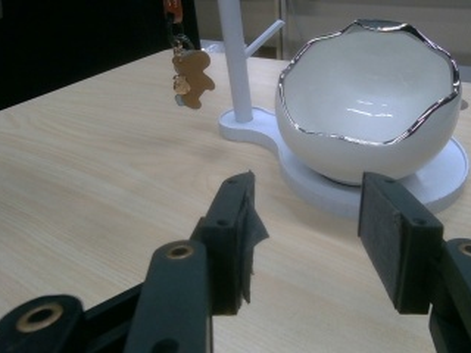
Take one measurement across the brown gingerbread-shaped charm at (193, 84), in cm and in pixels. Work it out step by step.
True size ~ 5.2 cm
Edges: (192, 51), (195, 108)
Apparent size = sqrt((195 - 192)**2 + (108 - 51)**2) = 57 px
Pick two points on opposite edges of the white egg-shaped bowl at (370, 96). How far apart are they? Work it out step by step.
True size ~ 12.2 cm
Edges: (275, 102), (459, 102)
Apparent size = 459 - 275 = 184 px
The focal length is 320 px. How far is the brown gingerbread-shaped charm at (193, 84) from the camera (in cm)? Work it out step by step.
Depth = focal length * true size / apparent size = 320 * 5.2 / 57 = 29.2 cm
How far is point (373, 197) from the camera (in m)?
0.091
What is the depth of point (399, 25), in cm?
23.3
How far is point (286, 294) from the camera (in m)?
0.196
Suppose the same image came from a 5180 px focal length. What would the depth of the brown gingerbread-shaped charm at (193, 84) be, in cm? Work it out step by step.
Depth = focal length * true size / apparent size = 5180 * 5.2 / 57 = 472.6 cm
